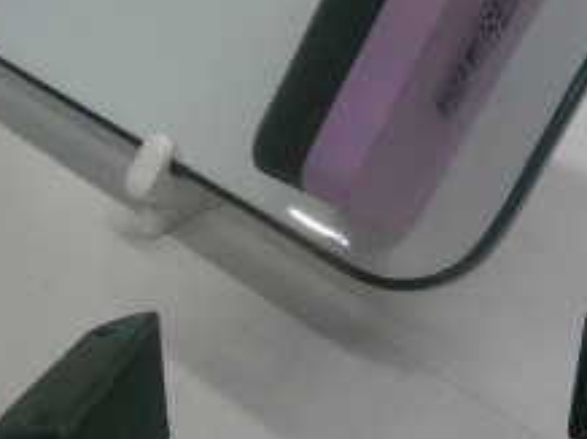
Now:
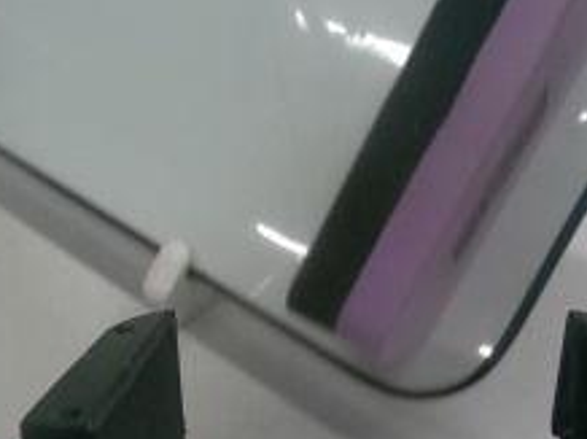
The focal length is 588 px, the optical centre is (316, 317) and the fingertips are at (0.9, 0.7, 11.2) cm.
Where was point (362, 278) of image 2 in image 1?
[329, 119]
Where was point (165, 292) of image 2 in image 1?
[147, 185]
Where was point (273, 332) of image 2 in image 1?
[263, 239]
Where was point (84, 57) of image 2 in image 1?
out of view
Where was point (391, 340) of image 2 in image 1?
[363, 196]
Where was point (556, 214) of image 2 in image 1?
[547, 102]
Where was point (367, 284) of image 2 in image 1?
[334, 124]
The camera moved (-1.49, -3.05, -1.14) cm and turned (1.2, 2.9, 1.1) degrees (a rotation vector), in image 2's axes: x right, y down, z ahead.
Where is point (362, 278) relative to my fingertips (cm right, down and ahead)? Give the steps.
Same point in image 1: (329, 119)
Lens distortion: small
With the camera's turn undone = (329, 119) rotated by (-1.2, -2.9, -1.1) degrees = (296, 133)
Shift in y = 133 − 278 = -145 px
Pixels from centre = 133 − 317 = -184 px
Depth = (focal length × move down − pixels from centre × move ahead) ÷ shift = (588 × (-3.05) − (-184) × (-1.14)) ÷ (-145) = (-1793.4 − 209.76) ÷ (-145) = -2003.16 ÷ (-145) = 13.8 cm
Right of the camera = (x − centre x) × depth ÷ focal length = (362 − 316) × 13.8 ÷ 588 = 1.1 cm
Down from the camera = (y − centre y) × depth ÷ focal length = (278 − 317) × 13.8 ÷ 588 = -0.9 cm
From the fingertips = (right, down, depth) − fingertips = (1.1, -0.9, 13.8) − (0.9, 0.7, 11.2) = (0.2, -1.6, 2.6) cm
Would the fingertips close on that exact spot? no
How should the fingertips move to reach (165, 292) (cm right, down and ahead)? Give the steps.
Same point in image 1: (147, 185)
Lens distortion: small
With the camera's turn undone = (147, 185) rotated by (-1.2, -2.9, -1.1) degrees = (113, 199)
Shift in y = 199 − 292 = -93 px
Pixels from centre = 199 − 317 = -118 px
Depth = (focal length × move down − pixels from centre × move ahead) ÷ shift = (588 × (-3.05) − (-118) × (-1.14)) ÷ (-93) = (-1793.4 − 134.52) ÷ (-93) = -1927.92 ÷ (-93) = 20.7 cm
Right of the camera = (x − centre x) × depth ÷ focal length = (165 − 316) × 20.7 ÷ 588 = -5.3 cm
Down from the camera = (y − centre y) × depth ÷ focal length = (292 − 317) × 20.7 ÷ 588 = -0.9 cm
From the fingertips = (right, down, depth) − fingertips = (-5.3, -0.9, 20.7) − (0.9, 0.7, 11.2) = (-6.2, -1.6, 9.5) cm
Would the fingertips close on that exact spot? no
